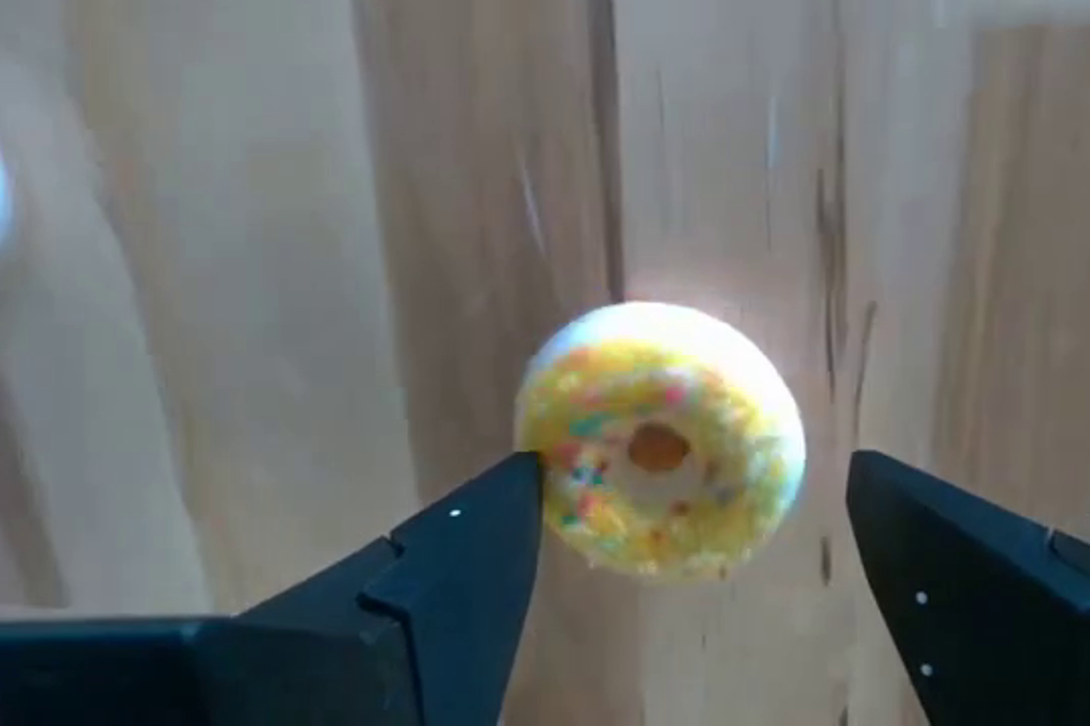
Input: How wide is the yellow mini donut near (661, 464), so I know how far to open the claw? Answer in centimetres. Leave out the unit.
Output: 5.0
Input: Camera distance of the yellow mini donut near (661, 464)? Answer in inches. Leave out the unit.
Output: 4.4
